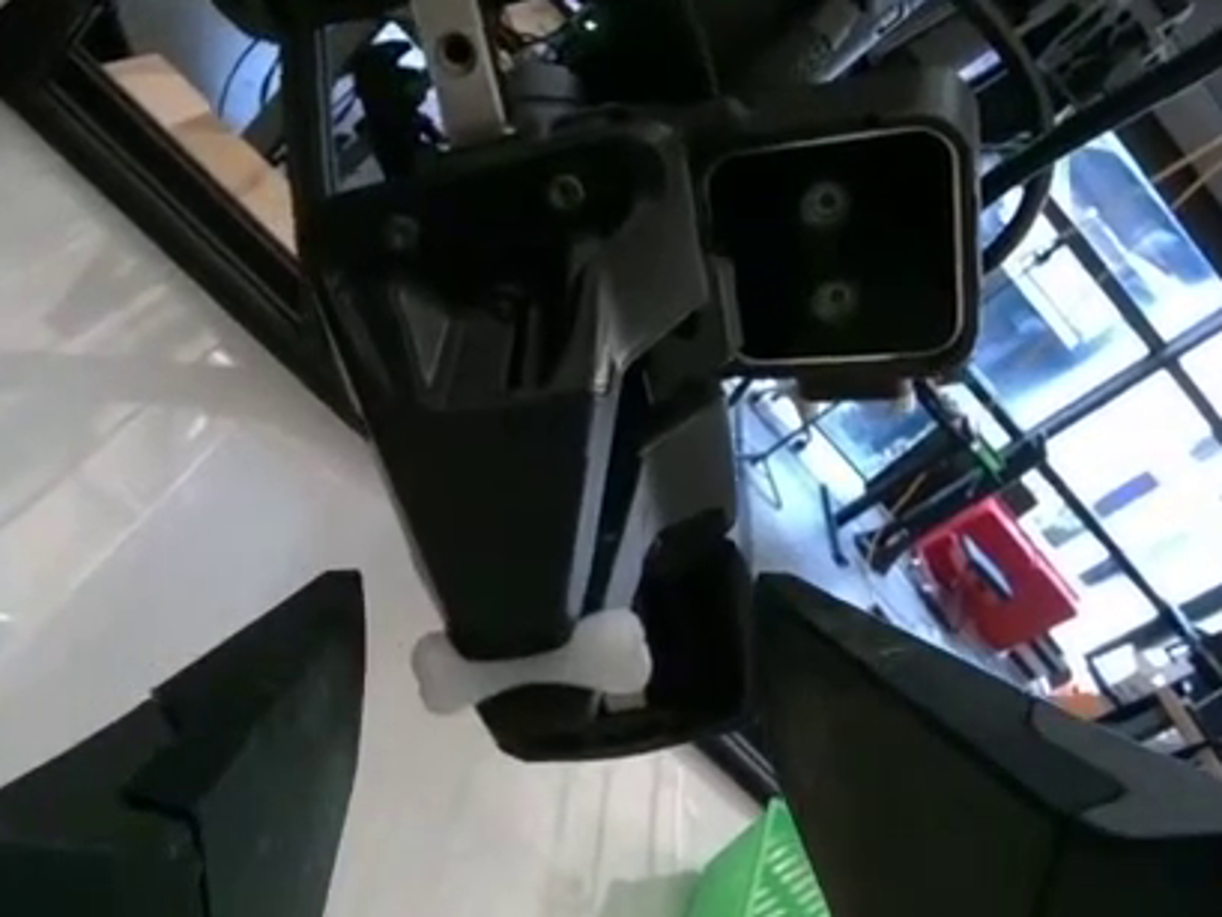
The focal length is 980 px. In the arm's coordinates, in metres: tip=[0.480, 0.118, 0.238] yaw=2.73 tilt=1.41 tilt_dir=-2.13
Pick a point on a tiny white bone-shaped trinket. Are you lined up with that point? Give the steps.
Tiny white bone-shaped trinket: pixel (551, 667)
Where the gripper would land, going straight down: (584, 627)
Gap right in the image ≈ -0.004 m
Gap up in the image ≈ -0.007 m
Image right, in the arm's axes = (cos(yaw), sin(yaw)) = (cos(2.73), sin(2.73)) = (-0.916, 0.400)
Image up, in the arm's axes = (-sin(yaw), cos(yaw)) = (-0.400, -0.916)
Move = gap right × image right + gap up × image up = -0.004 × (-0.916, 0.400) + (-0.007) × (-0.400, -0.916) = (0.006, 0.005) m
Goal = tip + move = (0.480, 0.118) + (0.006, 0.005) = (0.486, 0.123) m
Length of the move = √(0.006² + 0.005²) = 0.008 m
Lined up (within 0.02 m)? 0.008 < 0.02, so yes
